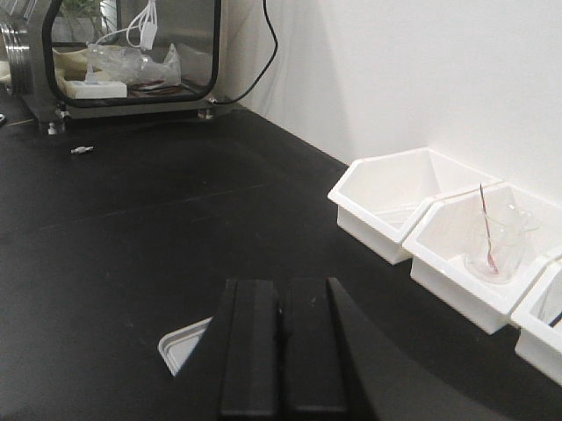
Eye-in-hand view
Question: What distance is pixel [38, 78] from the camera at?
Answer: around 91.8cm

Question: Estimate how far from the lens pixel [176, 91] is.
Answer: around 121.7cm

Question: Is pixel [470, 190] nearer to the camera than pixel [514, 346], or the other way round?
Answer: pixel [514, 346]

